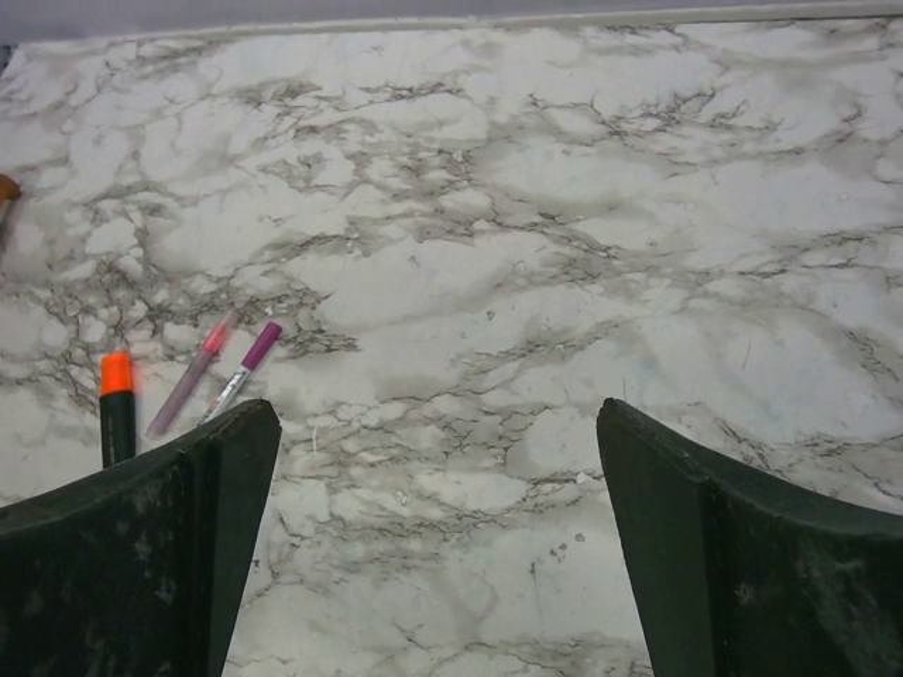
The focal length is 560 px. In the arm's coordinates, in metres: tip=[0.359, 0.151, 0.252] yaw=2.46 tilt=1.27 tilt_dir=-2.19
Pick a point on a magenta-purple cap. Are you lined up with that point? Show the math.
Magenta-purple cap: pixel (271, 332)
Where the gripper would land, going straight down: (524, 509)
Offset right in the image ≈ -0.195 m
Offset up in the image ≈ 0.143 m
Image right, in the arm's axes = (cos(yaw), sin(yaw)) = (cos(2.46), sin(2.46)) = (-0.777, 0.630)
Image up, in the arm's axes = (-sin(yaw), cos(yaw)) = (-0.630, -0.777)
Move = offset right * image right + offset up * image up = -0.195 * (-0.777, 0.630) + 0.143 * (-0.630, -0.777) = (0.061, -0.234) m
New position = tip + move = (0.359, 0.151) + (0.061, -0.234) = (0.420, -0.083) m
Length of the move = sqrt(0.061^2 + (-0.234)^2) = 0.242 m
Lined up (within 0.02 m)? 0.242 >= 0.02, so no
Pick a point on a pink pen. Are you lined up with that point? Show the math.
Pink pen: pixel (212, 346)
Where the gripper would land, going straight down: (524, 509)
Offset right in the image ≈ -0.246 m
Offset up in the image ≈ 0.135 m
Image right, in the arm's axes = (cos(yaw), sin(yaw)) = (cos(2.46), sin(2.46)) = (-0.777, 0.630)
Image up, in the arm's axes = (-sin(yaw), cos(yaw)) = (-0.630, -0.777)
Move = offset right * image right + offset up * image up = -0.246 * (-0.777, 0.630) + 0.135 * (-0.630, -0.777) = (0.106, -0.260) m
New position = tip + move = (0.359, 0.151) + (0.106, -0.260) = (0.465, -0.109) m
Length of the move = sqrt(0.106^2 + (-0.260)^2) = 0.281 m
Lined up (within 0.02 m)? 0.281 >= 0.02, so no
